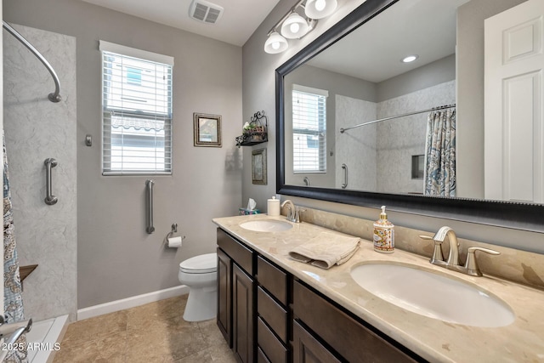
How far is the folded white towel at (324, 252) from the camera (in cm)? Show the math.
Edges: (288, 254), (360, 240)
Actual size ≈ 30.7 cm
Size in pixels = √((360 - 288)² + (254 - 240)²) = 73 px
Focal length ≈ 230 px
Depth = focal length × actual size / size in pixels = 230 × 30.7 / 73 = 96.7 cm
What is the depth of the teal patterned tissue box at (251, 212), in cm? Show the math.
Edges: (238, 211), (260, 211)
Actual size ≈ 20.7 cm
Size in pixels = 260 - 238 = 22 px
Depth = focal length × actual size / size in pixels = 230 × 20.7 / 22 = 216.4 cm
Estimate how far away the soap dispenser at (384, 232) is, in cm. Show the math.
Edges: (383, 205), (383, 252)
Actual size ≈ 20.8 cm
Size in pixels = 252 - 205 = 47 px
Depth = focal length × actual size / size in pixels = 230 × 20.8 / 47 = 101.8 cm
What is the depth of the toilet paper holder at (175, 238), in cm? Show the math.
Edges: (175, 222), (175, 248)
Actual size ≈ 25.4 cm
Size in pixels = 248 - 222 = 26 px
Depth = focal length × actual size / size in pixels = 230 × 25.4 / 26 = 224.7 cm
